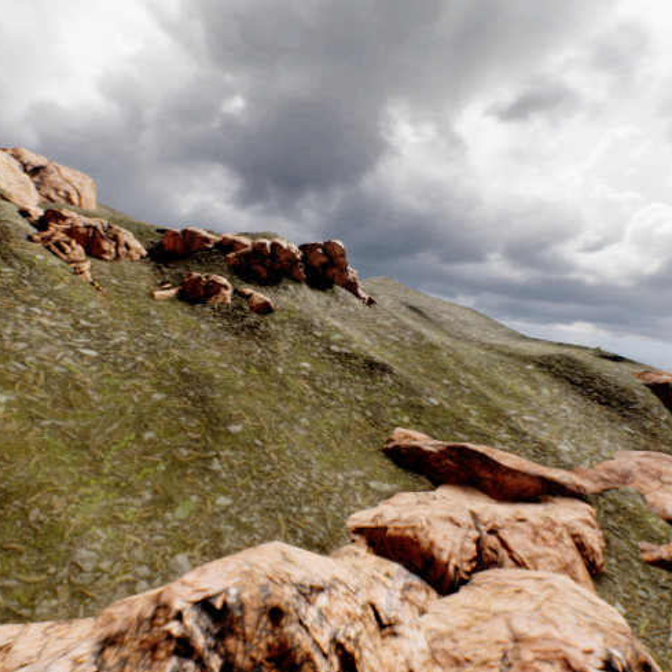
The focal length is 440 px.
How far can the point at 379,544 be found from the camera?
27839 millimetres

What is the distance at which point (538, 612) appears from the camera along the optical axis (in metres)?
22.4

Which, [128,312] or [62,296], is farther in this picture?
[128,312]

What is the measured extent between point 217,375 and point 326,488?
15.4 m

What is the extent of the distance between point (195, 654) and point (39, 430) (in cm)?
1978

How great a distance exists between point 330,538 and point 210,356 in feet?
73.7

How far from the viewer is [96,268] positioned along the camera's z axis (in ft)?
173

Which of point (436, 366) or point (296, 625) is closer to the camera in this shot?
point (296, 625)

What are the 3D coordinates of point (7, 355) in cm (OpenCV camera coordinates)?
(-2460, 139, 3286)

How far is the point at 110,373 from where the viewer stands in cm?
3681

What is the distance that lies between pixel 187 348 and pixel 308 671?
32850 mm

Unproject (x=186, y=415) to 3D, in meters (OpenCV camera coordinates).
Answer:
(-11.74, 6.17, 34.79)

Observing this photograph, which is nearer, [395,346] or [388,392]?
[388,392]

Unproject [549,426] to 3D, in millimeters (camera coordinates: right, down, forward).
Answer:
(24140, 10183, 50887)

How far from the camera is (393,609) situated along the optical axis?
76.7 feet

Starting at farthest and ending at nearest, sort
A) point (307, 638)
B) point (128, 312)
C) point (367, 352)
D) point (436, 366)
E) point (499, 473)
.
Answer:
point (436, 366), point (367, 352), point (128, 312), point (499, 473), point (307, 638)

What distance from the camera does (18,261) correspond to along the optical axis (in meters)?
43.6

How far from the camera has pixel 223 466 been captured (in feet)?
101

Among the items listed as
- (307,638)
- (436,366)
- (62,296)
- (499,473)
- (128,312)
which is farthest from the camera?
(436,366)

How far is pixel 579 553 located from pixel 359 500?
52.7 feet

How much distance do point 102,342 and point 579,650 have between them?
39839 mm

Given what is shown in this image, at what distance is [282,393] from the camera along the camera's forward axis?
138 ft

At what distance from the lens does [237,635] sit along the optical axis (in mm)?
16358
